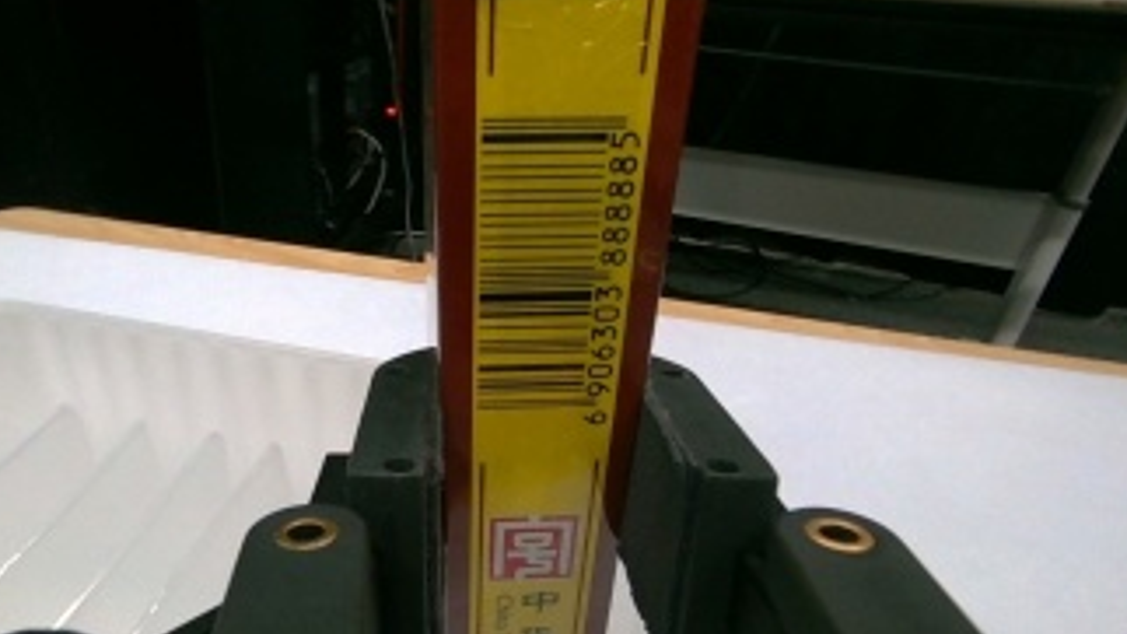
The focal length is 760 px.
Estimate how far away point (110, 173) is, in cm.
133.0
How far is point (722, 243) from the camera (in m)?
1.700
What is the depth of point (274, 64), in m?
1.402
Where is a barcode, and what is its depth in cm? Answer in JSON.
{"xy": [540, 162], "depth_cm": 7.2}
